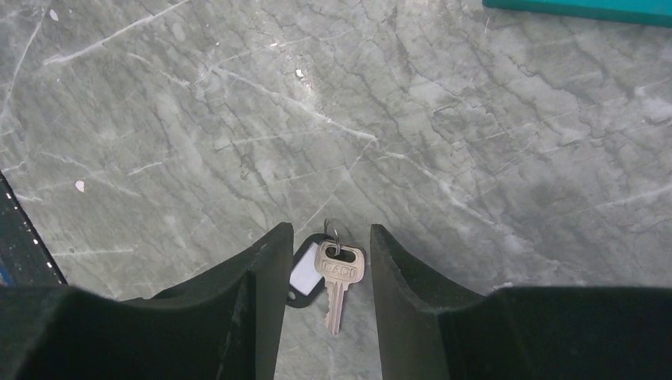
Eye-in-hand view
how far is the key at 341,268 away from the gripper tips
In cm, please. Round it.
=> 3 centimetres from the fingertips.
